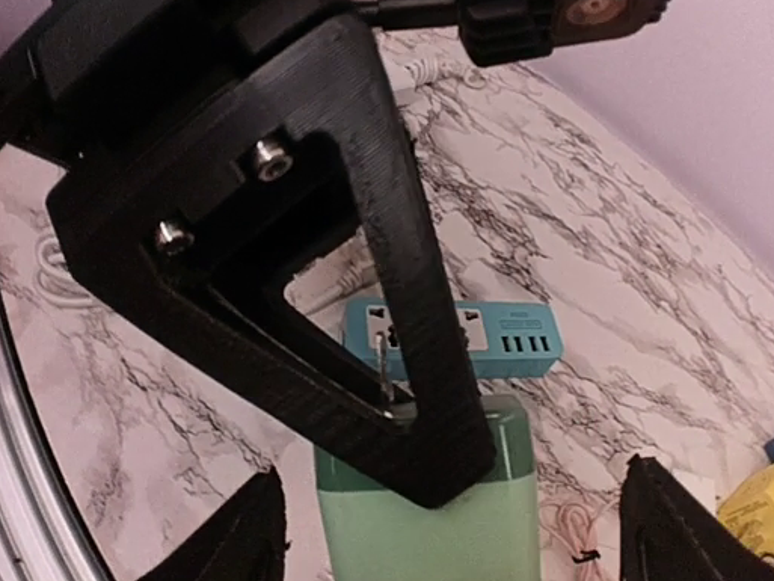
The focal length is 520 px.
1. Would a person carrying the teal power strip located at <515, 341> over to the yellow cube adapter located at <773, 512> have to move it toward the right or the left side of the photo?
right
2. Advancing 230 mm: do the gripper fingertips pass the yellow cube adapter located at <773, 512>? Reply YES or NO.
YES
3. To place the teal power strip located at <515, 341> at the yellow cube adapter located at <773, 512>, would a person move it down or up in the picture?
down
